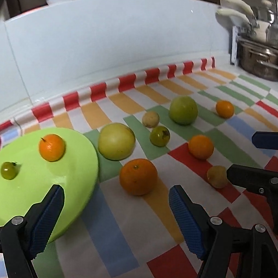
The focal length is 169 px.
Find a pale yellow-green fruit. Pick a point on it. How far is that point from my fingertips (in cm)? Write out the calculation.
Where the fingertips would meet: at (116, 186), depth ≈ 13.1 cm
Pale yellow-green fruit: at (116, 141), depth ≈ 20.9 cm
Ahead = object depth - fingertip depth = 20.9 - 13.1 = 7.8 cm
Right of the fingertips ≈ 0.0 cm
Down from the fingertips ≈ -3.7 cm
Straight-line distance = √(ahead² + right² + down²) = √(7.8² + 0.0² + (-3.7)²) = 8.6 cm
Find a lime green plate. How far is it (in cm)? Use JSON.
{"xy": [28, 198], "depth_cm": 19.8}
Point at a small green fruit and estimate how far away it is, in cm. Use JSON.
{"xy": [9, 170], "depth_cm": 21.8}
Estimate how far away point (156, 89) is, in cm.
39.2
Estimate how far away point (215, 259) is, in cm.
4.6
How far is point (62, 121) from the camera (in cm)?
34.3
